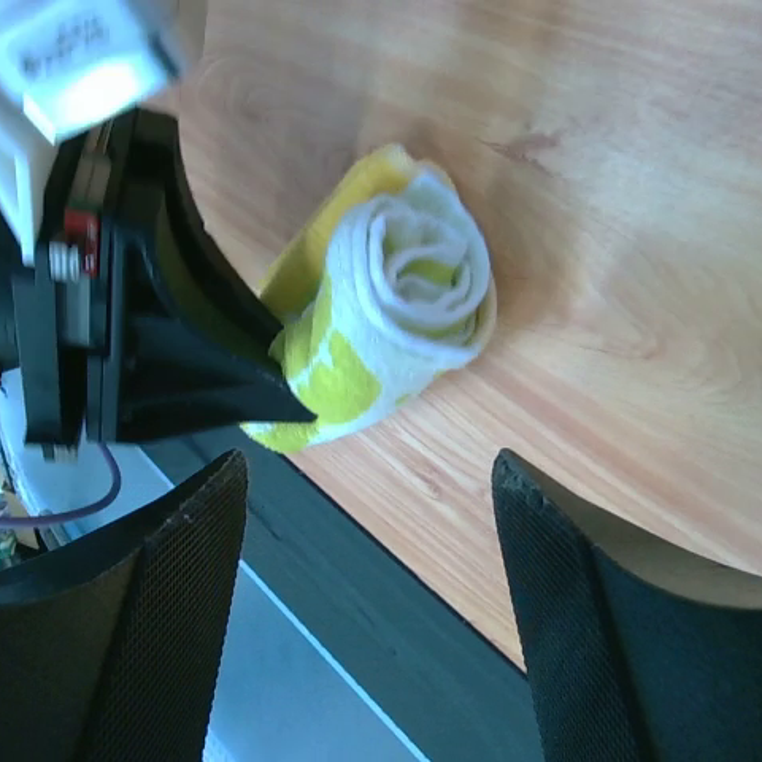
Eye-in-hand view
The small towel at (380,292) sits 50 mm from the gripper's fingertips.
